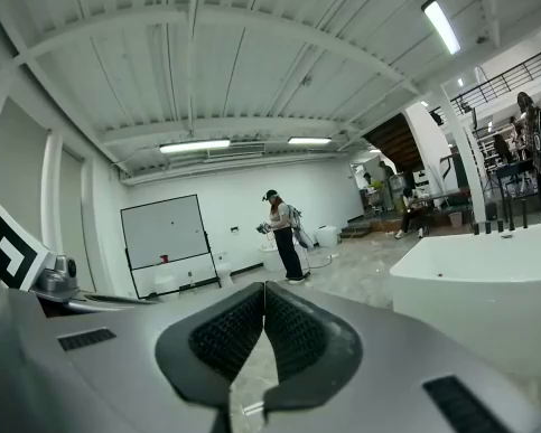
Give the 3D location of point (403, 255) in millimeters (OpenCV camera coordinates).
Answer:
(2155, 679, 2362)

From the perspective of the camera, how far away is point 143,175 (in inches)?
113.76

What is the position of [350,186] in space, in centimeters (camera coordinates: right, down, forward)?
(279.8, -102.1, 559.4)

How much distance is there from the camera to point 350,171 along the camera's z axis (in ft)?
18.641

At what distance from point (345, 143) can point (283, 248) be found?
376.7 centimetres

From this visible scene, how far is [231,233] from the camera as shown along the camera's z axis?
392.9 centimetres

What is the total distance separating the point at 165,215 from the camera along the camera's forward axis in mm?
2251

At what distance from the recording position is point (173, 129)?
2157 mm

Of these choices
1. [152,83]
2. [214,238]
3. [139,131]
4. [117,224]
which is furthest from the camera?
[214,238]

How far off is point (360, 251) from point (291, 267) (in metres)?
1.640

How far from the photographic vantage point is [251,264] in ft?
13.249

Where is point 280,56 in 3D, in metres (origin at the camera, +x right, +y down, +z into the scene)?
(0.142, -1.943, 1.548)

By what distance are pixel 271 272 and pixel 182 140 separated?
10.503 ft

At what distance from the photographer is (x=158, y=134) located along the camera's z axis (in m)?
2.112

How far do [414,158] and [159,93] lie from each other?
6.428 m

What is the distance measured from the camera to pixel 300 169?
486.5 centimetres

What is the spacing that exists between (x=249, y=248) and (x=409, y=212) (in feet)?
12.452

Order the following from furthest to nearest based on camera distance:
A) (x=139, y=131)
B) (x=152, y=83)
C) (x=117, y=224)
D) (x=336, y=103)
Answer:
(x=336, y=103), (x=117, y=224), (x=139, y=131), (x=152, y=83)

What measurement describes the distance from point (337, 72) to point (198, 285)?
471.3cm

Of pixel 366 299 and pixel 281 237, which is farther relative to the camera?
pixel 281 237

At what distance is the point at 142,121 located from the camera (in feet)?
6.355

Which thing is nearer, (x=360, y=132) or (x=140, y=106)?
(x=140, y=106)

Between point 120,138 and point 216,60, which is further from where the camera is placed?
point 120,138
